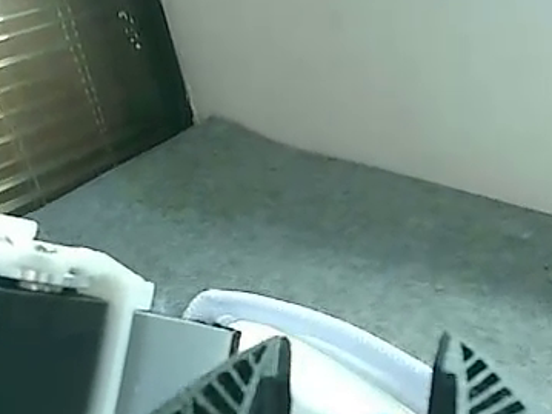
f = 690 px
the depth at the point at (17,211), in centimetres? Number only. 76
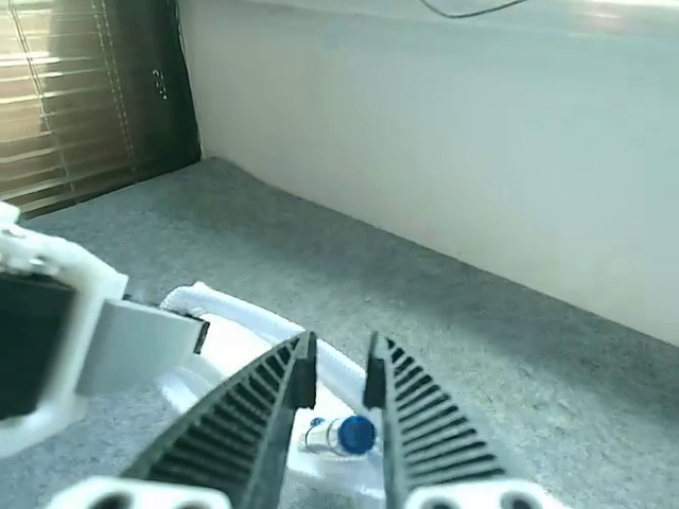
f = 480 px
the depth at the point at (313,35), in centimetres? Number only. 51
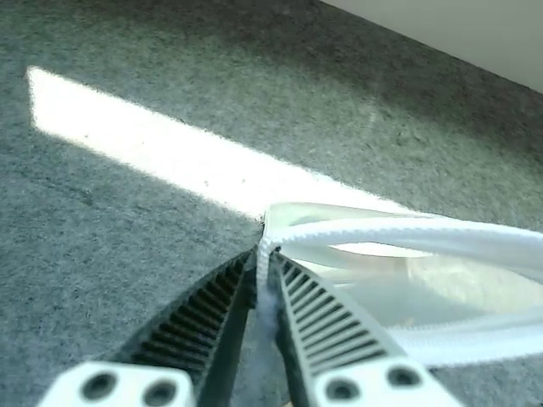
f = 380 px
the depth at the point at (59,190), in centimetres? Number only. 27
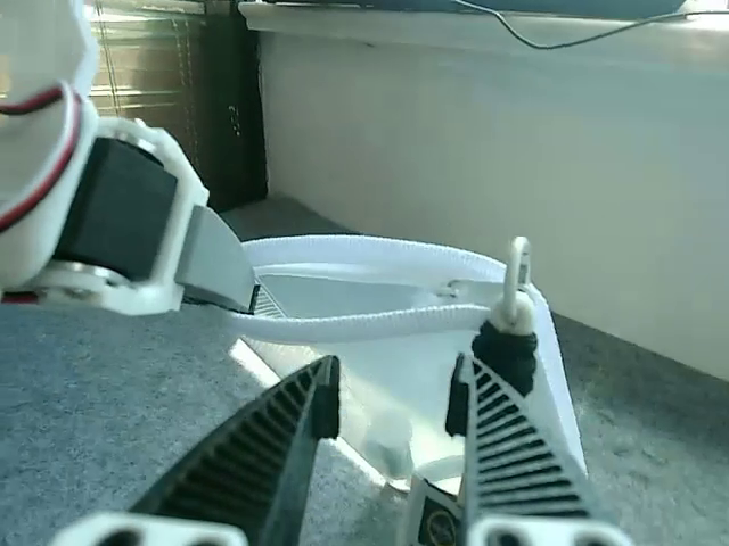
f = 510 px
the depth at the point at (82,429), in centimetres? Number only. 37
